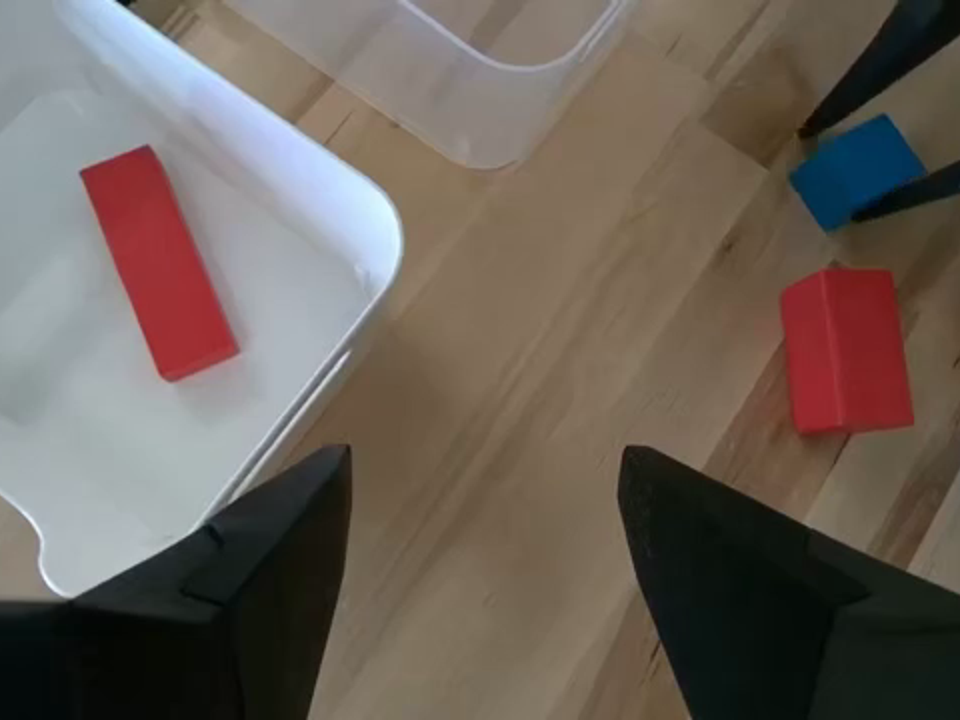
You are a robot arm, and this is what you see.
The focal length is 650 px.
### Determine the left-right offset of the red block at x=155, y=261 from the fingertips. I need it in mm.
Left by 119 mm

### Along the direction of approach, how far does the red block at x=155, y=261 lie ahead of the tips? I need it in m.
About 0.149 m

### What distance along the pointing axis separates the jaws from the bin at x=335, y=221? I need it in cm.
About 13.6 cm

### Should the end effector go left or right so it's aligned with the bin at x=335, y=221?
Left

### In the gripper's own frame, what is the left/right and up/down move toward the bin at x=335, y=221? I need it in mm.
Left by 47 mm and up by 25 mm

